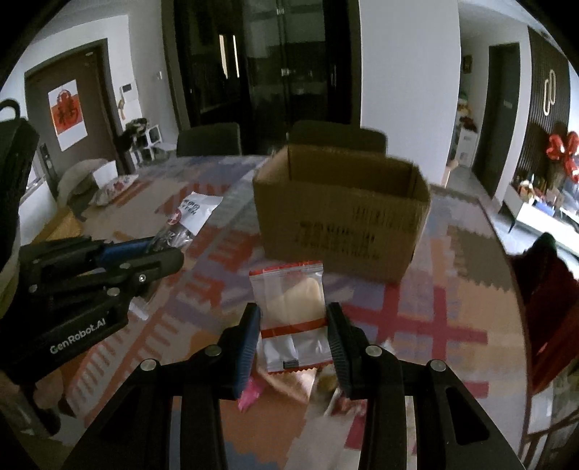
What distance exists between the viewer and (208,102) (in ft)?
5.333

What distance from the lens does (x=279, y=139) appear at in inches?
61.66

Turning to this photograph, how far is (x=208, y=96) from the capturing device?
62.29 inches

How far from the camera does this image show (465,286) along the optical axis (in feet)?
0.996

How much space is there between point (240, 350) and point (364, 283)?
287mm

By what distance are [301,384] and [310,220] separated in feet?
0.656

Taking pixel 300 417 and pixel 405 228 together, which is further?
pixel 405 228

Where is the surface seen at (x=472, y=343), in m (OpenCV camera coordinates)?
(0.269, 0.142, 0.230)

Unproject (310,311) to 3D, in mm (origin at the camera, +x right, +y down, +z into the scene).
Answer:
(9, 33, 113)

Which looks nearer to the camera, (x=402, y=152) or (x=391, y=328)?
(x=391, y=328)

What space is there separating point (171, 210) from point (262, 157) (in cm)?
37.9

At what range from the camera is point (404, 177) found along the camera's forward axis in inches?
13.11

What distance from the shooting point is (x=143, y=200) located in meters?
0.608

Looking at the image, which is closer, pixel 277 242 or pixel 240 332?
pixel 240 332

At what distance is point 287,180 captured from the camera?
0.407 meters

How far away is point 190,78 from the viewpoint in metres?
1.396

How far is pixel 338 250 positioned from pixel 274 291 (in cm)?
20.9
